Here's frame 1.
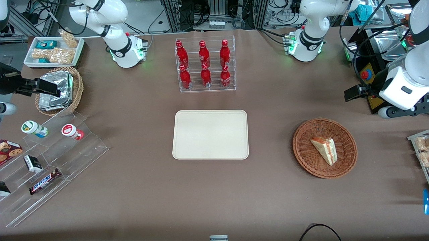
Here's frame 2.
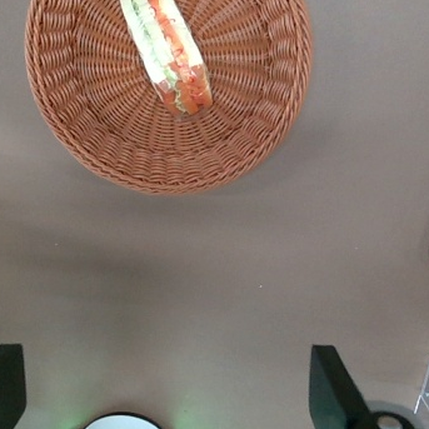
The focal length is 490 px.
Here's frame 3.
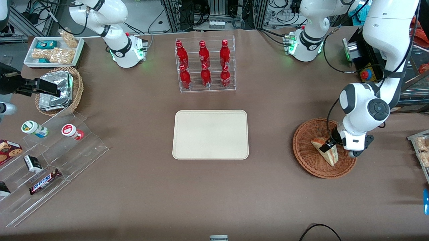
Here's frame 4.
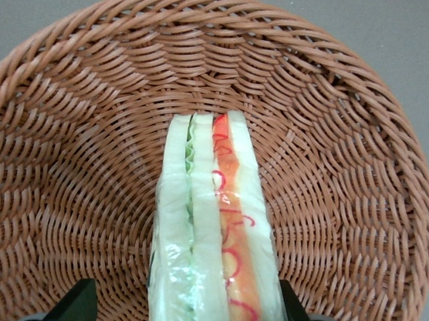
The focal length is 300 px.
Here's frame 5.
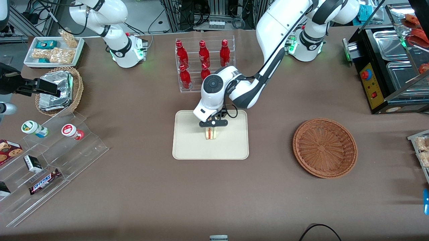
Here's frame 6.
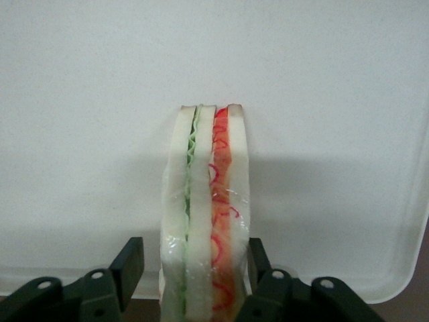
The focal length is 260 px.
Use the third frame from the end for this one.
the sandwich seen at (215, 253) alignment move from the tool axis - Right 1.5 centimeters and up 3.0 centimeters.
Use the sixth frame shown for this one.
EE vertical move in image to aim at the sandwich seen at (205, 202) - Up.
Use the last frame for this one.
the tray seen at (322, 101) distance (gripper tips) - 14.1 centimeters.
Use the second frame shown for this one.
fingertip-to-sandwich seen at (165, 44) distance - 34.0 centimeters.
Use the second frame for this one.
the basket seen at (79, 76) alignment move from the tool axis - Left 13.0 centimeters and up 12.2 centimeters.
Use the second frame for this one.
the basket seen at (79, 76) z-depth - 54.9 centimeters.
